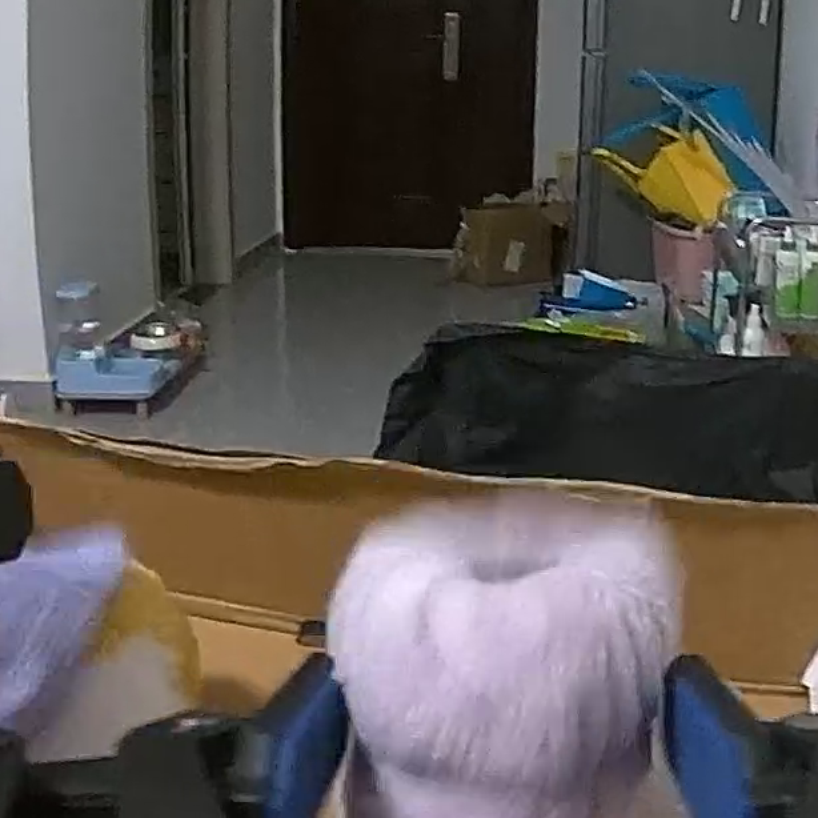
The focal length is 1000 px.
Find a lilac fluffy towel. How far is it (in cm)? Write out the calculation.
Pixel: (502, 637)
Edges: (351, 718), (659, 685)
Span in pixels = sqrt((659 - 351)^2 + (718 - 685)^2) = 310 px
Actual span ≈ 3.9 cm
Distance from the camera = focal length * actual span / span in pixels = 1000 * 3.9 / 310 = 12.6 cm
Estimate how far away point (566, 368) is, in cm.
108.4
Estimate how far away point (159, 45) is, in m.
3.271
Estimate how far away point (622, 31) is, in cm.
260.1
